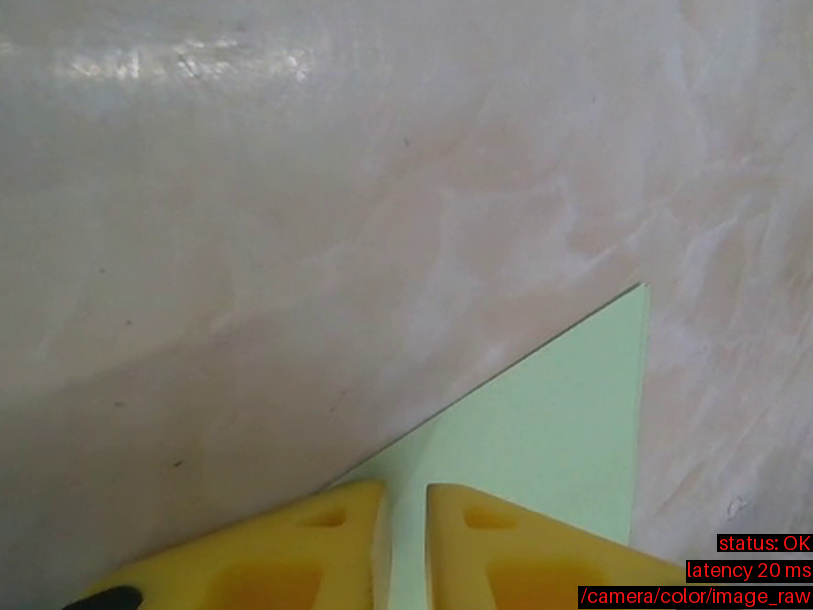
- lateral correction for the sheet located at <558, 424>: right
